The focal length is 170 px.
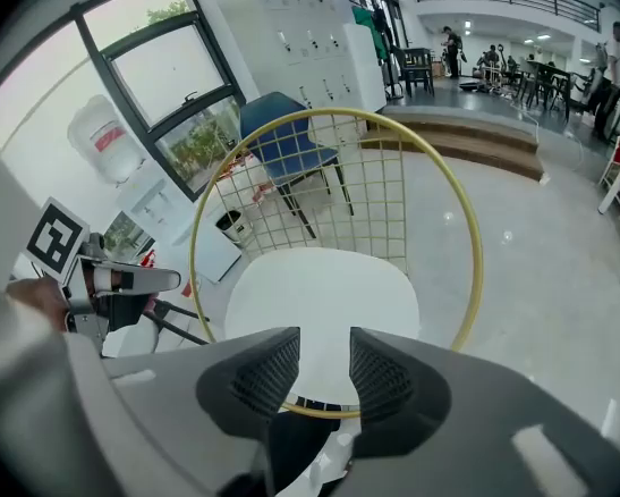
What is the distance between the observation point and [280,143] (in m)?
0.98

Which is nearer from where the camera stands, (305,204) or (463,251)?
(463,251)

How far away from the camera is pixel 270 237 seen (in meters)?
1.25

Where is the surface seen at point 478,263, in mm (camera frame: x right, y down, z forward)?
(208, 20, 156)

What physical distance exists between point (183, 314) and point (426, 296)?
155.9 centimetres

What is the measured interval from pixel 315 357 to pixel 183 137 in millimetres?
1786

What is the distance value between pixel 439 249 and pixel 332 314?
0.75 meters

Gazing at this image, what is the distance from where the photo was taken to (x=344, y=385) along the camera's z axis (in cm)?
22.9

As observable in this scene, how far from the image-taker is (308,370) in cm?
26.5

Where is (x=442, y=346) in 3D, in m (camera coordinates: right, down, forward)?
(0.505, 0.386, 0.501)

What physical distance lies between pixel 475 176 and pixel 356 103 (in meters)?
1.30

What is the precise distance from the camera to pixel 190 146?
3.993 ft

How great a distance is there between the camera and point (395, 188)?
1096 millimetres

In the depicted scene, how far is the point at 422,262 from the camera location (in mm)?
731

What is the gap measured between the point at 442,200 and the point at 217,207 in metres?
1.62

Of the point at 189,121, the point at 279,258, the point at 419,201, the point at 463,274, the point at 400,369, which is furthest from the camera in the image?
the point at 189,121

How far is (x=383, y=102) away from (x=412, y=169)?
1221 millimetres

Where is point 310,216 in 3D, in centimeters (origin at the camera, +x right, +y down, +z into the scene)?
(-0.1, -23.7, 124.1)

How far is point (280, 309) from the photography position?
353mm

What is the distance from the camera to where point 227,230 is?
3.679 feet

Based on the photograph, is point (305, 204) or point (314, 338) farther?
point (305, 204)

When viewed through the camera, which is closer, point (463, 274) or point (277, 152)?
point (463, 274)

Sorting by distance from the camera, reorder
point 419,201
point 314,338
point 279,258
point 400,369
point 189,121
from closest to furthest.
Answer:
1. point 400,369
2. point 314,338
3. point 279,258
4. point 419,201
5. point 189,121
